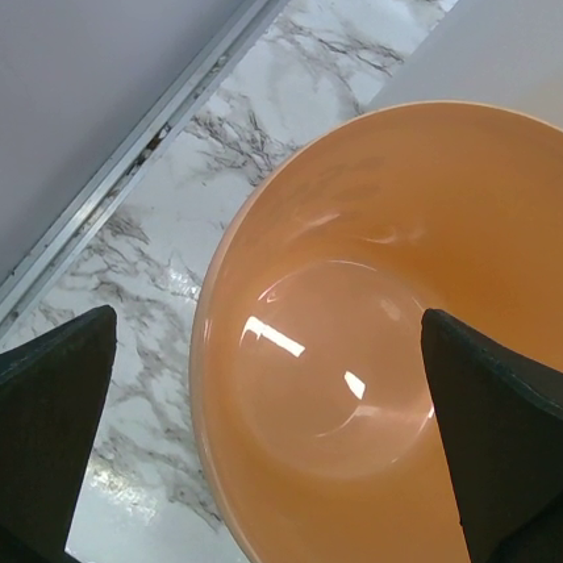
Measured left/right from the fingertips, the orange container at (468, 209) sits 11.2 centimetres right.
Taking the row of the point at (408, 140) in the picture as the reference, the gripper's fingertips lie below it.
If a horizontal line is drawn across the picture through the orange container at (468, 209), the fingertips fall below it.
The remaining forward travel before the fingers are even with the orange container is 13.4 centimetres.
